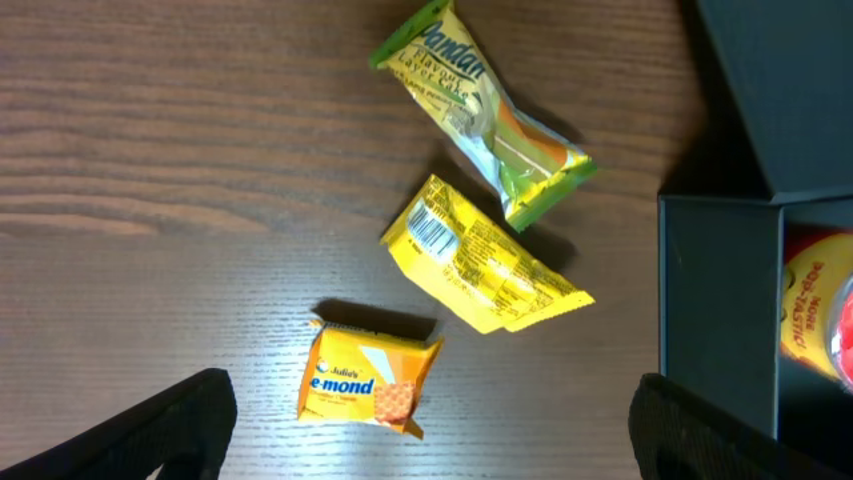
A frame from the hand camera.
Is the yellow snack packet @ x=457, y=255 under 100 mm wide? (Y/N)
Y

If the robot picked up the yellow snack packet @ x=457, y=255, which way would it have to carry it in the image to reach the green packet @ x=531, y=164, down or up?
up

